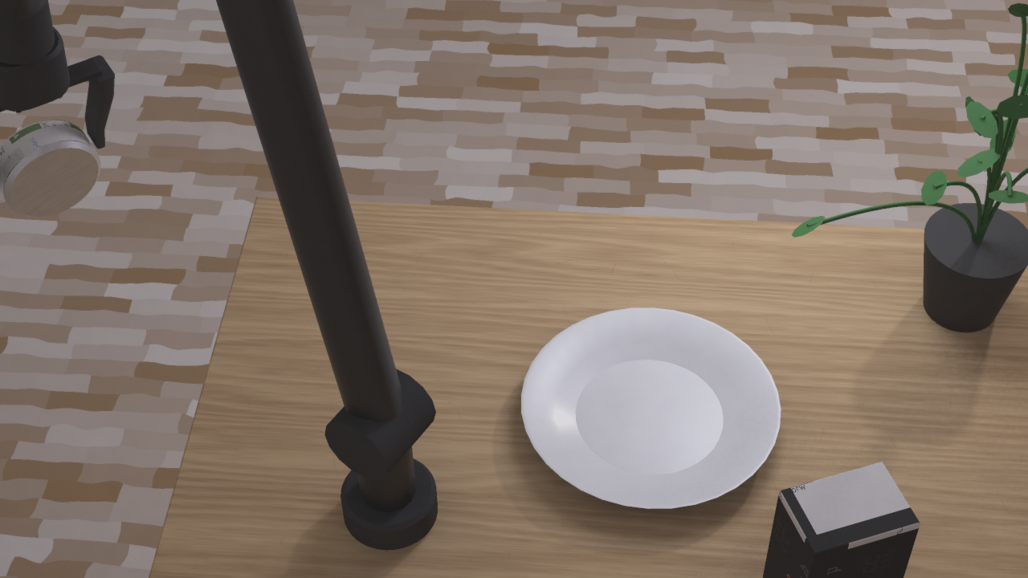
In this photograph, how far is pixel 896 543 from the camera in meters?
1.16

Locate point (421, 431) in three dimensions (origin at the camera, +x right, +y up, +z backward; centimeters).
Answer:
(-7.5, -11.6, -126.7)

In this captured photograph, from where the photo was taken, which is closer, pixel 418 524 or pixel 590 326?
pixel 418 524

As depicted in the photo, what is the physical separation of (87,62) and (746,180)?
1546mm

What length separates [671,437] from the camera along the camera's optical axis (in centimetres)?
140.8

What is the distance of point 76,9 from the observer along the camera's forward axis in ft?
9.72

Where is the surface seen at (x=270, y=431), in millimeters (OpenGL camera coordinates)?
(-222, -130, -1422)

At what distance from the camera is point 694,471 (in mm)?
1378

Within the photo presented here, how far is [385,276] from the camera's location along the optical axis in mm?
1556

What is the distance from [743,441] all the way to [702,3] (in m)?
1.71

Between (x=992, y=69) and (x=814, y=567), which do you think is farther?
(x=992, y=69)

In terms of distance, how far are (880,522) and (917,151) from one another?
1621 mm

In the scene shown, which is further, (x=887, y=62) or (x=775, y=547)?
(x=887, y=62)

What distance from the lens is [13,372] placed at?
233.8 cm

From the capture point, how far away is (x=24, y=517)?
2155 millimetres

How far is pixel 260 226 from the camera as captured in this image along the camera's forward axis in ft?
5.27

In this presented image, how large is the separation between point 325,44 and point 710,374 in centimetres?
161.3
